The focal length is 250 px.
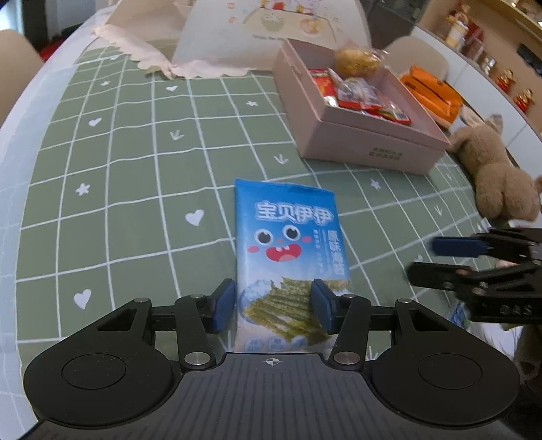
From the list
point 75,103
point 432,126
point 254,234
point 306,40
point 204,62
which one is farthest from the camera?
point 306,40

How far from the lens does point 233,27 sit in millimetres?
291

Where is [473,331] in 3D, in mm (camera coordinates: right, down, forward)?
(228, 121, 199)

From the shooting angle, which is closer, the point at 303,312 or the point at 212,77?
the point at 303,312

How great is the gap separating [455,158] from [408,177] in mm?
213

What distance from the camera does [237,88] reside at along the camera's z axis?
301 mm

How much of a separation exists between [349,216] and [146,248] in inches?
7.00

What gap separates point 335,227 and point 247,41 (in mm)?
314

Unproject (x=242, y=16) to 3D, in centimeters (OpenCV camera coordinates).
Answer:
(-4.4, -31.5, 28.5)

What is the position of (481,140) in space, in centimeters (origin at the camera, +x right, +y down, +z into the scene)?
(37.2, -14.8, 31.6)

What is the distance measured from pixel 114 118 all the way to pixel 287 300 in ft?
0.840

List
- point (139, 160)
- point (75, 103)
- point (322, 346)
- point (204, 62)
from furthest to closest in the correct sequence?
1. point (204, 62)
2. point (75, 103)
3. point (139, 160)
4. point (322, 346)

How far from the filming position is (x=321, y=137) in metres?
0.231

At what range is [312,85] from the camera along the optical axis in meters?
0.221

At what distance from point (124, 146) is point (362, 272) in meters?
0.249

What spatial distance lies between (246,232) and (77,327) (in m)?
0.142

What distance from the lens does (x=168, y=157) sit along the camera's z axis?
0.213 m

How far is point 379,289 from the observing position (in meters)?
0.198

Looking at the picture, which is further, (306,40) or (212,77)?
(306,40)

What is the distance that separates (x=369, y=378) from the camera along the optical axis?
52mm

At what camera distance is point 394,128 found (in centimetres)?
22.9

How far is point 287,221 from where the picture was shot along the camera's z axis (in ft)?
0.629

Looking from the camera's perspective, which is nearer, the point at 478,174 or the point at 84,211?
the point at 84,211
